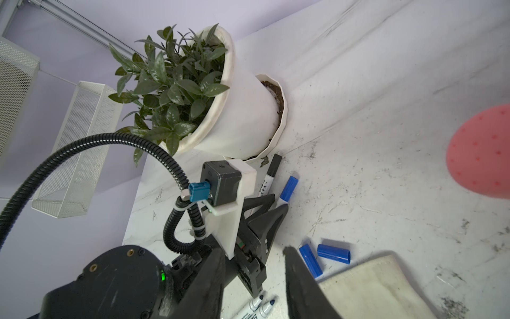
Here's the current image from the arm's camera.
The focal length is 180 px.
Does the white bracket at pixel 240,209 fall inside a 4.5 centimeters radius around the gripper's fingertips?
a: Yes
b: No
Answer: b
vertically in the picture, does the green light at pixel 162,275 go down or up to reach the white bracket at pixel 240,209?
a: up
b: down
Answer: a
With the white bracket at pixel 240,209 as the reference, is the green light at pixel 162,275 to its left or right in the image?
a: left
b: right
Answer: a
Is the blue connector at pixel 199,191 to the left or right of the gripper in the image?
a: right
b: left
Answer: b
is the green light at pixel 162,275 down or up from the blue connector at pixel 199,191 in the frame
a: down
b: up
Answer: a
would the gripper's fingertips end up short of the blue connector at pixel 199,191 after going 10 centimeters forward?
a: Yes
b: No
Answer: b
